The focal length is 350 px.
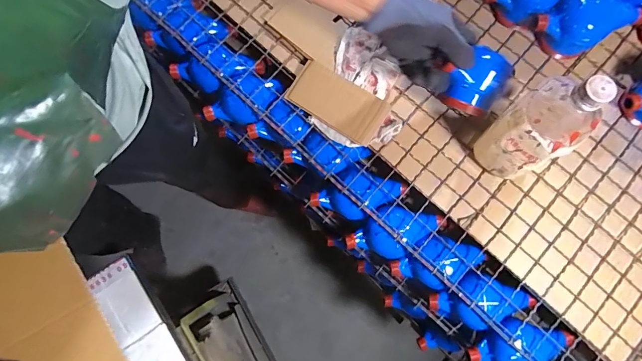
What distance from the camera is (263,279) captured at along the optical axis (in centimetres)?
118.8

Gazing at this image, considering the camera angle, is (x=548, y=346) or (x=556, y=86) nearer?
(x=556, y=86)

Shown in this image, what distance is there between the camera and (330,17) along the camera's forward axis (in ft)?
1.922

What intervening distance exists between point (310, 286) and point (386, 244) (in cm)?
67.6

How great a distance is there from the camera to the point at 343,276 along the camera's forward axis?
1151mm

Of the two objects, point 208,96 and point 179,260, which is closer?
point 208,96

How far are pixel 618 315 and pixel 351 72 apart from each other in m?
0.529

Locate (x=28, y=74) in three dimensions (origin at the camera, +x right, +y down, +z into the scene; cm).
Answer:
(-17.9, -6.5, 21.5)

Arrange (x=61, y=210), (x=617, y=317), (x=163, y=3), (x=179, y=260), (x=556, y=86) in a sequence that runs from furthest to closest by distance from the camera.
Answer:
(x=179, y=260), (x=163, y=3), (x=617, y=317), (x=556, y=86), (x=61, y=210)

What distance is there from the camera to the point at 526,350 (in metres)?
0.506

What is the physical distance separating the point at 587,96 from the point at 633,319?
1.225 feet

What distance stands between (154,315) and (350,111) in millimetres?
512

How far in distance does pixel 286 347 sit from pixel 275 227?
15.88 inches

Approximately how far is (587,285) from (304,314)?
87.7 centimetres

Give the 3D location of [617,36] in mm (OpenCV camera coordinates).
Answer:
(493, -240, 583)

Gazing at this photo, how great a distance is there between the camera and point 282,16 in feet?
1.935

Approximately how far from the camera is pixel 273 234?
4.006 ft

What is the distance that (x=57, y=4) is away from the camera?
204mm

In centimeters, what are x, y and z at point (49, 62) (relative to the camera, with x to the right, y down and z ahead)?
(-17.2, -7.5, 22.2)

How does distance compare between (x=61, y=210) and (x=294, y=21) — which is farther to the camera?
(x=294, y=21)

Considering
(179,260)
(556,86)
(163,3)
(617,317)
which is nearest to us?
(556,86)

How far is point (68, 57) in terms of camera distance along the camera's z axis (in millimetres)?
234

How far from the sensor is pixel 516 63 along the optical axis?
583 millimetres
